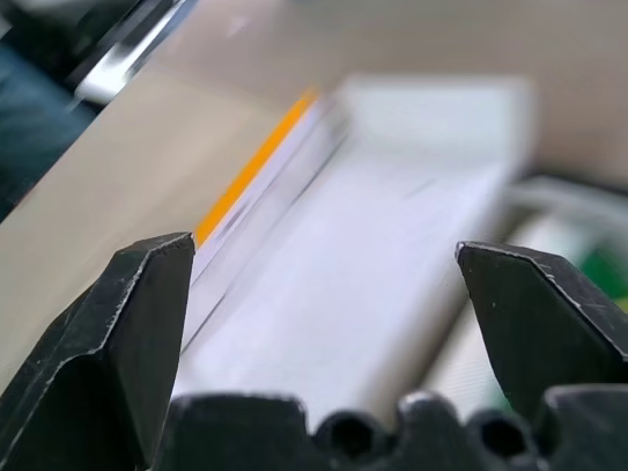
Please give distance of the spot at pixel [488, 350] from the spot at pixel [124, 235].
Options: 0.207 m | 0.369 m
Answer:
0.369 m
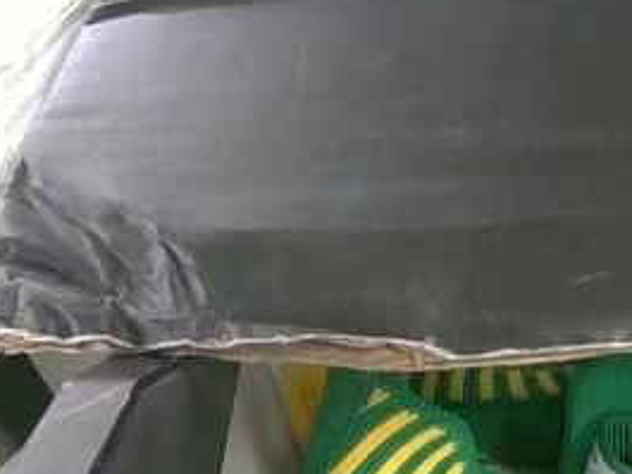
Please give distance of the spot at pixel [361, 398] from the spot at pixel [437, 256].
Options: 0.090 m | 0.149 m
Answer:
0.090 m
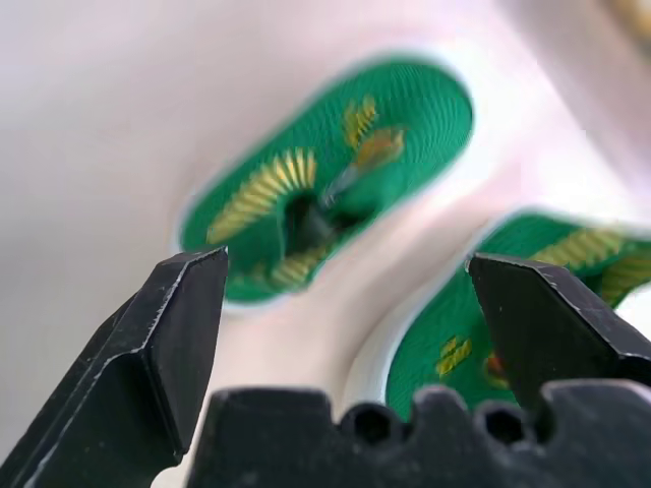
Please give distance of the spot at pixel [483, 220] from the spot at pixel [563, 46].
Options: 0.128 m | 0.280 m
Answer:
0.128 m
